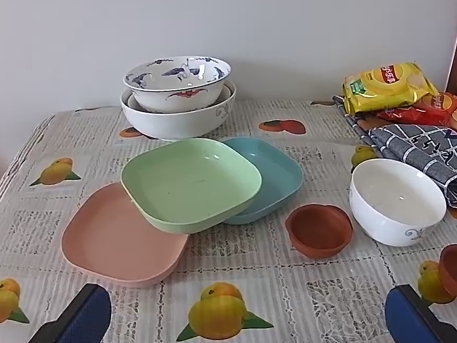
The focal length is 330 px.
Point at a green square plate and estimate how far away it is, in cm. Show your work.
Pixel: (190, 185)
Edge pixels: (139, 208), (243, 156)
Size in the image = sqrt((243 - 139)^2 + (208 - 156)^2) = 116 px
Real size ≈ 13.7 cm
Distance from the camera = focal length * real size / size in the image = 330 * 13.7 / 116 = 39.0 cm
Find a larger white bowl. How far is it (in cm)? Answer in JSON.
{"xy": [394, 201], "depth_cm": 39.7}
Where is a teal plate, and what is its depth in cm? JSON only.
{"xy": [282, 175], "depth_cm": 44.1}
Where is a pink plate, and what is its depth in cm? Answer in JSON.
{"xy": [107, 240], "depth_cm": 34.5}
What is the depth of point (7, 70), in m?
0.534
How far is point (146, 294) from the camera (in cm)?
30.7
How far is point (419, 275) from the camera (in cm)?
33.5
